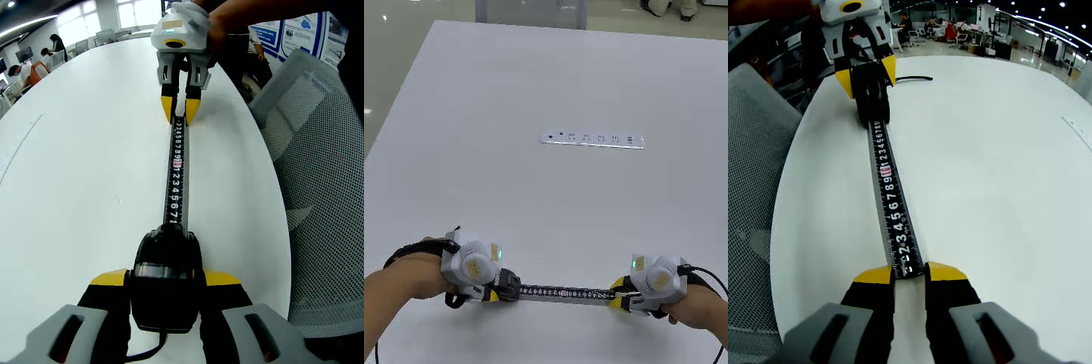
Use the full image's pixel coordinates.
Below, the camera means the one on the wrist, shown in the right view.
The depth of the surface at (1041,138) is 0.212 meters.
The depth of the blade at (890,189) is 0.156 meters.
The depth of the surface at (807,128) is 0.255 meters.
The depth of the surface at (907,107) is 0.260 meters.
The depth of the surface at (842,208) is 0.161 meters.
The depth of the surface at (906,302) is 0.109 meters.
